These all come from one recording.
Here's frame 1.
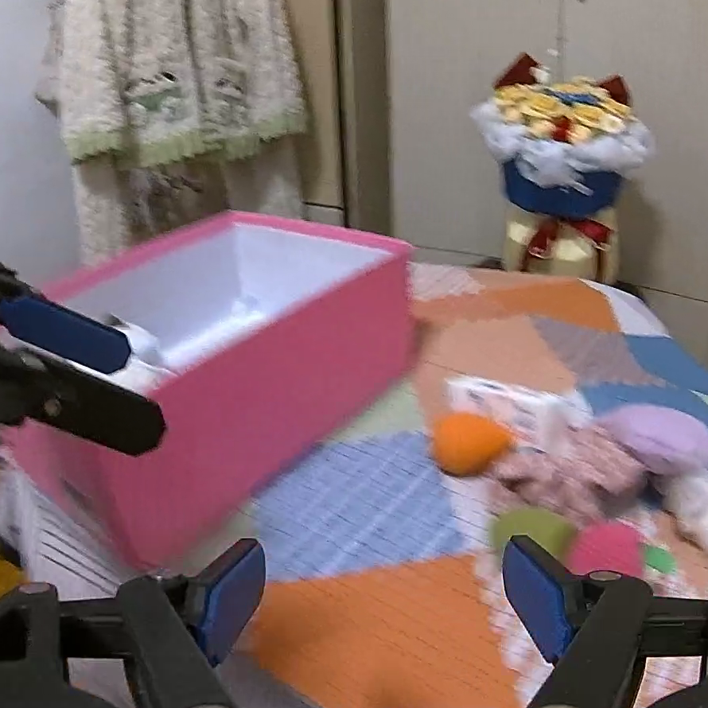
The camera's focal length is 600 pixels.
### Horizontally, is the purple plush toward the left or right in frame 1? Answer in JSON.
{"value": "right"}

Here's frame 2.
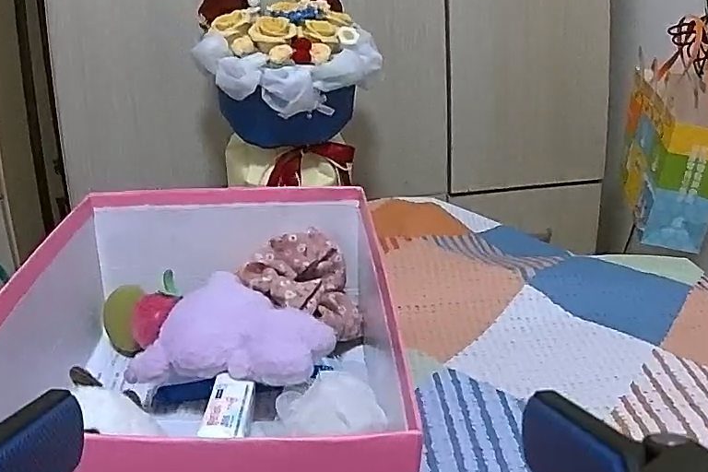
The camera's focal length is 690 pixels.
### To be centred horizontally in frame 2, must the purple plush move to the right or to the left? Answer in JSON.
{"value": "right"}

